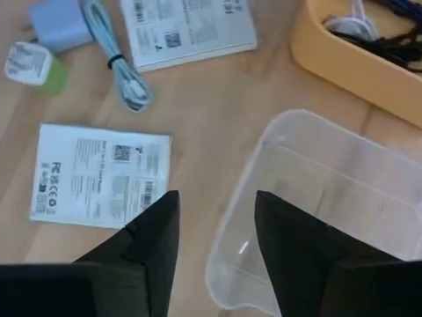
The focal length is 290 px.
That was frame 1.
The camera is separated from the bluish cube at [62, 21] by 22.9 cm.
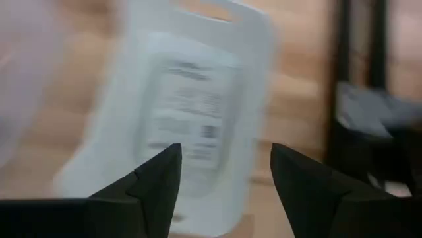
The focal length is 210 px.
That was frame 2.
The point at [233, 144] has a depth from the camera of 23.4 cm.
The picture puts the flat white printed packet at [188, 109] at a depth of 23.0 cm.
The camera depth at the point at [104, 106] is 22.5 cm.
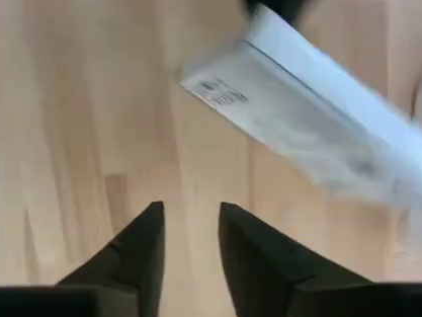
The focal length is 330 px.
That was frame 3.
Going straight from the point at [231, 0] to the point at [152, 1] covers 4.3 cm.
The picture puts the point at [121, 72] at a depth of 17.3 cm.
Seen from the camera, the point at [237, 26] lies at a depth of 18.4 cm.
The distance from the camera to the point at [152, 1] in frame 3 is 17.1 cm.
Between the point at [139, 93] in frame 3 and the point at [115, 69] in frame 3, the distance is 1.8 cm.
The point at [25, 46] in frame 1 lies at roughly 21.7 cm from the camera.
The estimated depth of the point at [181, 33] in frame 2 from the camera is 24.3 cm.
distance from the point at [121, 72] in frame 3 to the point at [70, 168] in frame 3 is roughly 5.9 cm
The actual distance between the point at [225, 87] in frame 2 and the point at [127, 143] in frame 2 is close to 11.9 cm.
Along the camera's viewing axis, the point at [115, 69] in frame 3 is 17.2 cm out.
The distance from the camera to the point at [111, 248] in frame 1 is 6.3 cm.
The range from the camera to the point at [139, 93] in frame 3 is 17.7 cm.
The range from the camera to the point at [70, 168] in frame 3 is 17.3 cm.
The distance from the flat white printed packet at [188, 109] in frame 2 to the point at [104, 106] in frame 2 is 8.7 cm.
